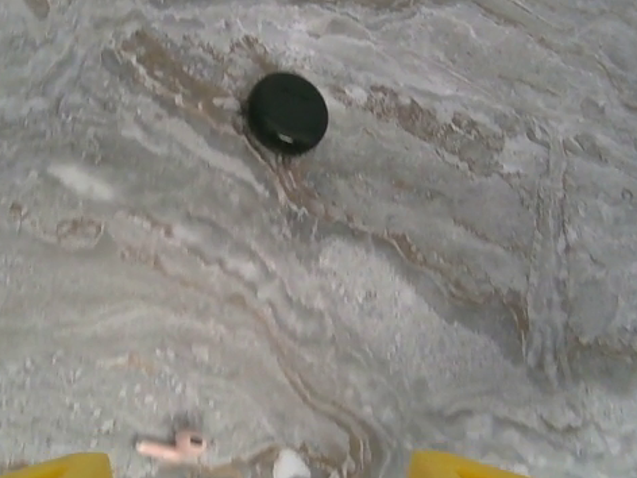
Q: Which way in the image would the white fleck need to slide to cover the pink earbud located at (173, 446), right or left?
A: left
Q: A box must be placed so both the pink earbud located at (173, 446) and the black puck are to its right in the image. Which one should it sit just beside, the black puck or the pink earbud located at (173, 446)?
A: the pink earbud
